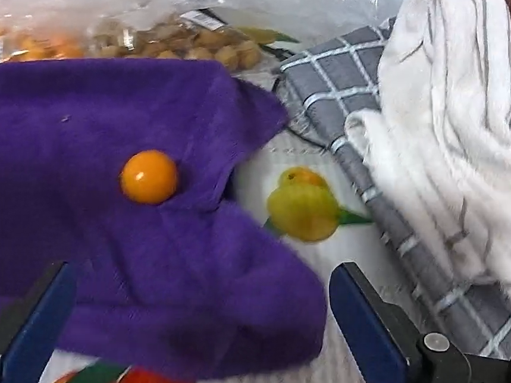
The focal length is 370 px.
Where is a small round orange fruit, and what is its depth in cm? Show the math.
Pixel: (150, 174)
Edge pixels: (120, 177), (177, 177)
Size in the image = 177 - 120 = 57 px
Physical size ≈ 3.6 cm
Depth = focal length × physical size / size in the image = 370 × 3.6 / 57 = 23.4 cm
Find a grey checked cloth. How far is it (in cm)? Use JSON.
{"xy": [331, 80], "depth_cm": 27.4}
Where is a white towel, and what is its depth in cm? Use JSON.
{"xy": [477, 185], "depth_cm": 17.6}
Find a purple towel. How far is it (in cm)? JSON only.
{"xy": [186, 289], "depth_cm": 19.6}
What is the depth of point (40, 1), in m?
0.31
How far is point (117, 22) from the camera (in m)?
0.32
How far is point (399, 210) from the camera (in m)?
0.21
